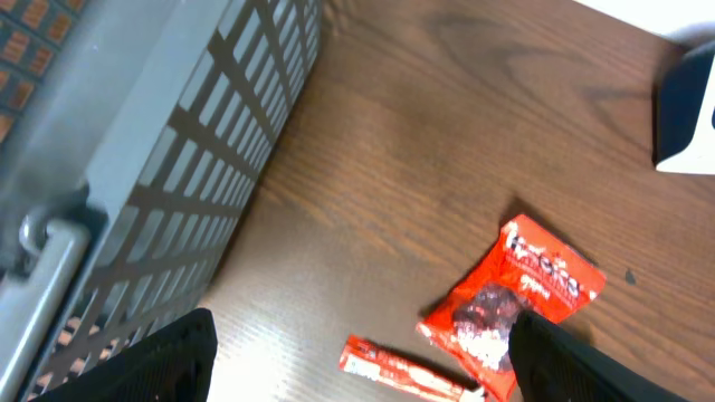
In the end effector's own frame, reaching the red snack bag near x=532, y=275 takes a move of 16.6 cm right, 14.5 cm down and 21.1 cm forward.
